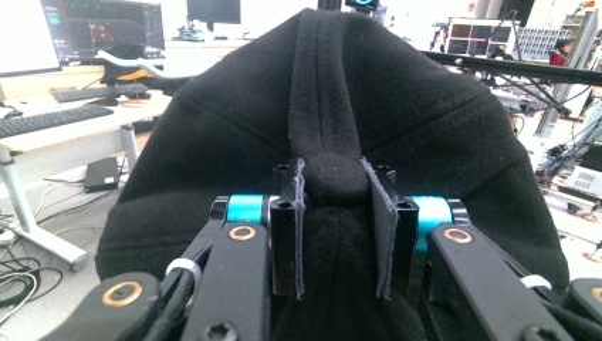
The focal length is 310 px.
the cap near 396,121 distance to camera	6in
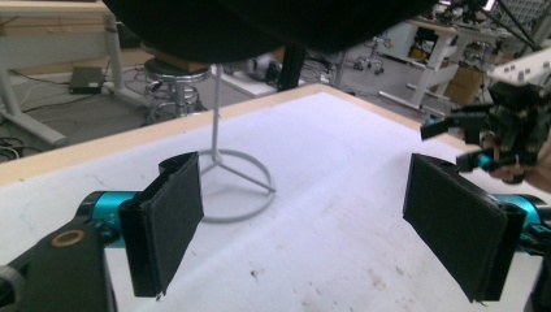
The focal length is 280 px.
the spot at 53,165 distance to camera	13in
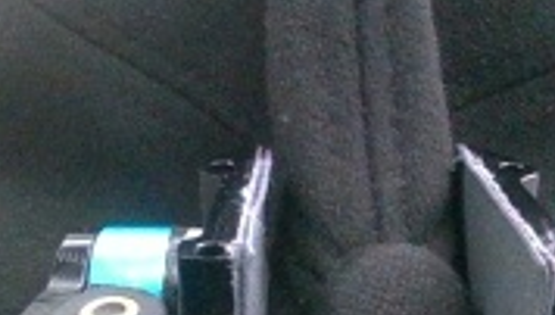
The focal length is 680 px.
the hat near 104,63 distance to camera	6in
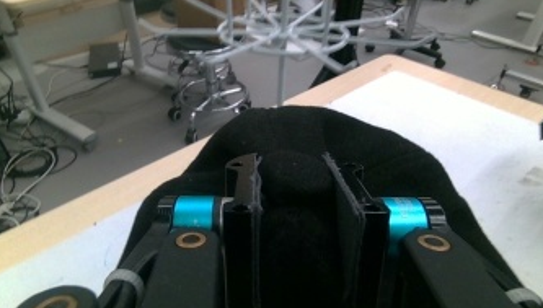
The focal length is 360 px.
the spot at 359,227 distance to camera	3in
